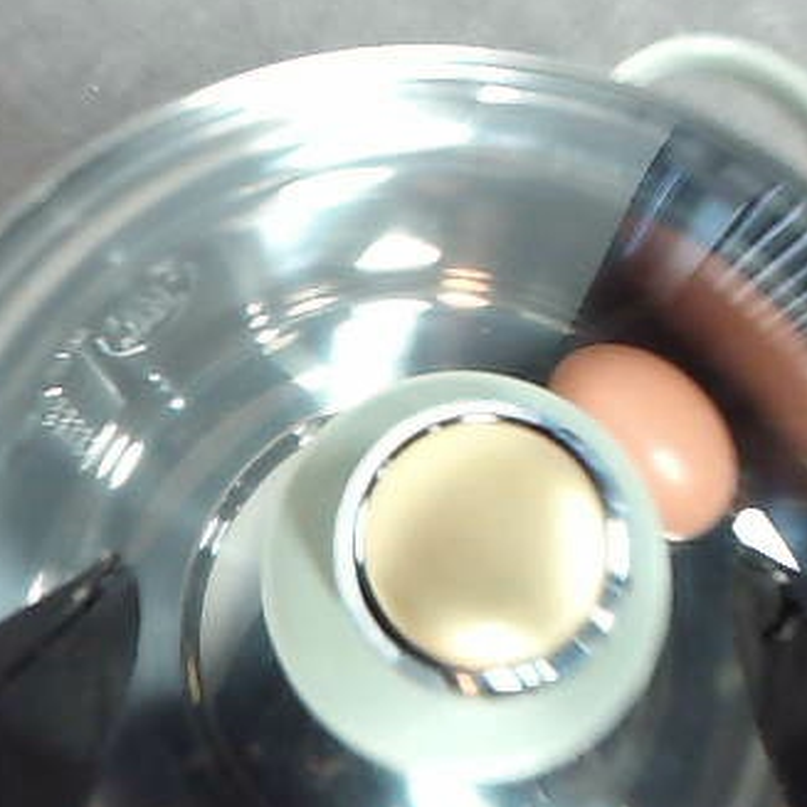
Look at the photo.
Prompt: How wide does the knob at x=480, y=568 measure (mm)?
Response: 39 mm

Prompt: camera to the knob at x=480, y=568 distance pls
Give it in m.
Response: 0.173 m

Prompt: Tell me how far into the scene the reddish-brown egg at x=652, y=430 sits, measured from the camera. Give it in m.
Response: 0.290 m

